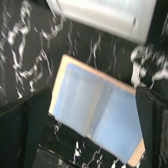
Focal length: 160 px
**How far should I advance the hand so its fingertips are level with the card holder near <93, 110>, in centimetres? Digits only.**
2.1

